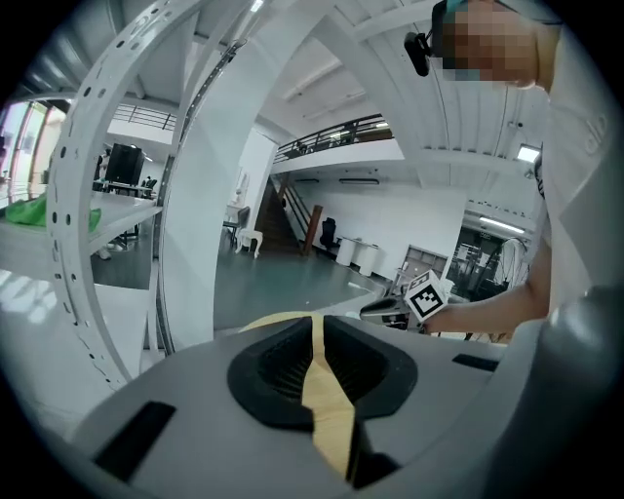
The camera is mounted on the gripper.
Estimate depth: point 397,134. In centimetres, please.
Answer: 164.4 centimetres.
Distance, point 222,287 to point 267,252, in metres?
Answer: 1.595 metres.
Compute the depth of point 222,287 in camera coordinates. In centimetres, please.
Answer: 138.7 centimetres.
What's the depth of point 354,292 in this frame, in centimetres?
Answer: 224.6 centimetres.
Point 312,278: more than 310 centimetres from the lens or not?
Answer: No.
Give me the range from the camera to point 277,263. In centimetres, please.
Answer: 253.3 centimetres.
